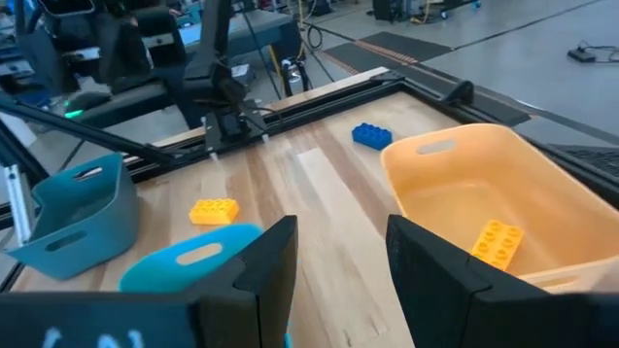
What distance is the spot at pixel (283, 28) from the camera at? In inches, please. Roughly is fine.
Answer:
~41in
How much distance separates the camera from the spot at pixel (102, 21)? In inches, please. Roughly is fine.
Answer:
~12in
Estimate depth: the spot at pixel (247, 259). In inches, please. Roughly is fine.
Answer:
~3in
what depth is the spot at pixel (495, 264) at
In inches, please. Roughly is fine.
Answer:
~11in
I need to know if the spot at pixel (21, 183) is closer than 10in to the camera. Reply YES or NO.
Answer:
NO
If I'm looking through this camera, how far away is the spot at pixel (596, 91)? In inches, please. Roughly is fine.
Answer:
~83in
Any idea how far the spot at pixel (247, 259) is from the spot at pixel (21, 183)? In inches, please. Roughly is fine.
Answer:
~26in
